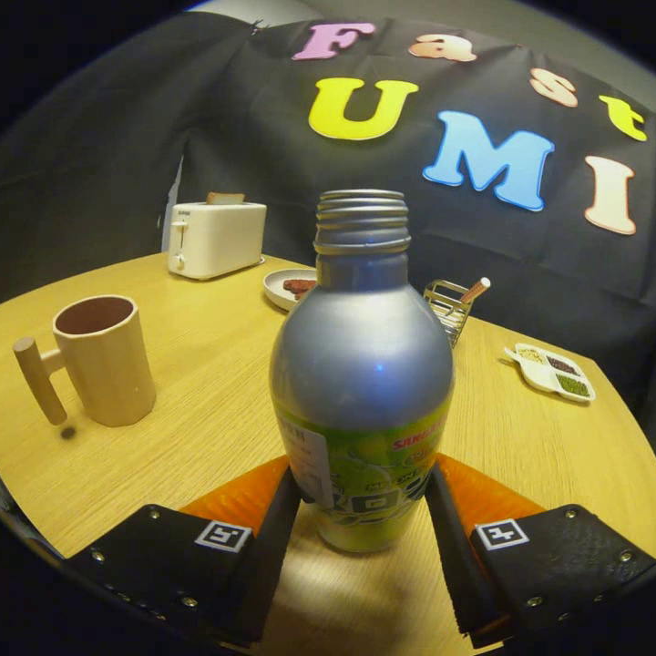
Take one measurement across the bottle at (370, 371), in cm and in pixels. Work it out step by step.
True size ≈ 5.7 cm
Edge pixels: (274, 347), (452, 393)
Size in the image = √((452 - 274)² + (393 - 347)²) = 184 px
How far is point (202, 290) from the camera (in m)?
0.492
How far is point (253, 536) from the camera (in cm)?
6.9
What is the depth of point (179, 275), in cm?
55.1
